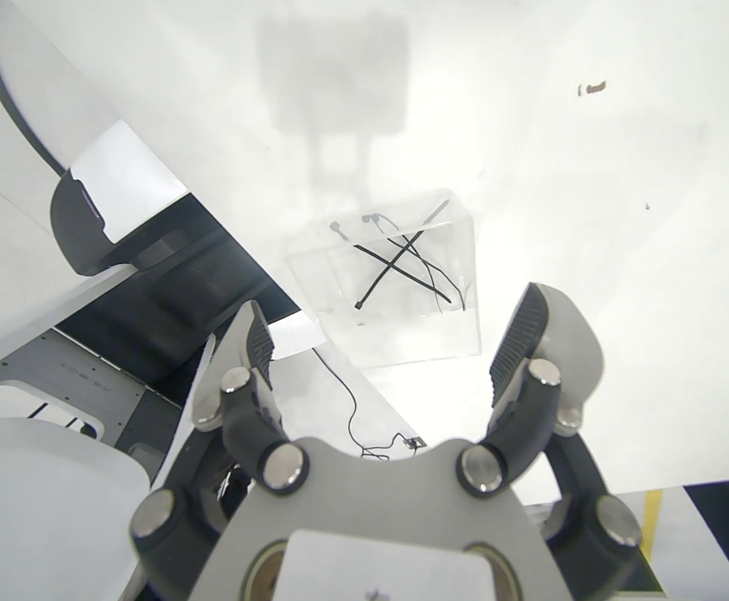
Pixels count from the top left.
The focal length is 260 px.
When you look at this picture and think about how far things are from the camera, which would you say is nearer, the spot at pixel <255, 137> or the spot at pixel <345, 435>? Answer in a sentence.

Of the spot at pixel <255, 137> and the spot at pixel <345, 435>, the lower depth value goes to the spot at pixel <255, 137>.

checking depth order, the spot at pixel <432, 73> or the spot at pixel <448, 251> nearer the camera? Answer in a sentence.

Comparing the spot at pixel <432, 73> with the spot at pixel <448, 251>, the nearer to the camera is the spot at pixel <432, 73>.

How much further away from here is the spot at pixel <235, 249> than the spot at pixel <398, 239> in millimetres? Answer in a sentence.

The distance from the camera to the spot at pixel <235, 249> exceeds that to the spot at pixel <398, 239> by 421 mm.

i need the depth for the spot at pixel <307, 330>
(in millimetres) Answer in a sentence.

The distance from the camera to the spot at pixel <307, 330> is 691 mm.

How much distance lies between the spot at pixel <448, 251> and the spot at pixel <398, 239>, point to point in millimetres? Answer in a sentence.

The spot at pixel <448, 251> and the spot at pixel <398, 239> are 34 mm apart.

How far is the spot at pixel <307, 330> away from the spot at pixel <255, 137> in millimetres? Answer in a sentence.

A straight line from the spot at pixel <307, 330> to the spot at pixel <255, 137> would be 582 mm long.

